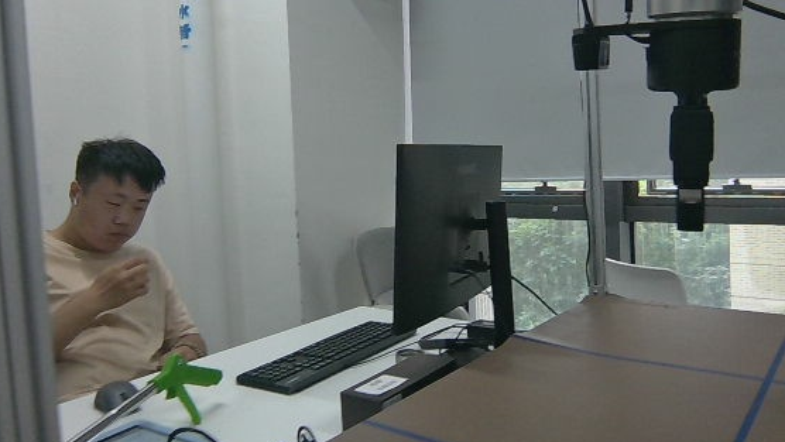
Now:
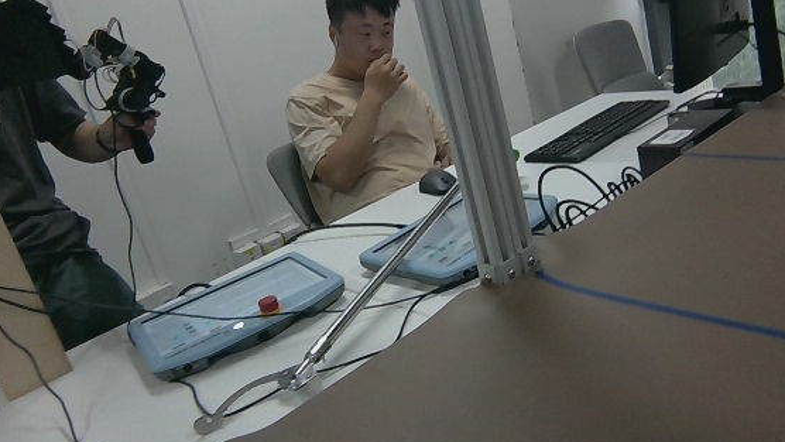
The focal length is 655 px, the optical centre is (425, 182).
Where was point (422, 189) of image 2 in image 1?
[96, 404]
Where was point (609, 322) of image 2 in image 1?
out of view
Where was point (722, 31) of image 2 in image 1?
[459, 270]
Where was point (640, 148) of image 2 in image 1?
[343, 395]
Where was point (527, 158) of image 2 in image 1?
[239, 379]
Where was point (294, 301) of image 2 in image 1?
out of view
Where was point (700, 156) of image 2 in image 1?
[378, 426]
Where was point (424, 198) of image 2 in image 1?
[88, 415]
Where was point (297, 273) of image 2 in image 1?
out of view
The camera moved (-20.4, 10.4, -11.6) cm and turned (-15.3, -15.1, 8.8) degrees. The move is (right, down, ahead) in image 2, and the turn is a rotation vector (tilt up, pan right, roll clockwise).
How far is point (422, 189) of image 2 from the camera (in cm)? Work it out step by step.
In image 1: (96, 404)
Lens distortion: small
Corrected for the turn = (96, 404) rotated by (15.3, 15.1, -8.8) degrees = (322, 239)
Shift in x = 322 − 422 = -100 px
Pixels from centre = 322 − 425 = -103 px
Depth = (focal length × move right − pixels from centre × move ahead) / shift = (655 × (-20.4) − (-103) × (-11.6)) / (-100) = (-13362 − 1194.8) / (-100) = -14556.8 / (-100) = 145.6 cm
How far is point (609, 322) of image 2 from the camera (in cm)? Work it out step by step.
In image 1: out of view, so can't triangulate
Depth by eye ≈ 57.9 cm
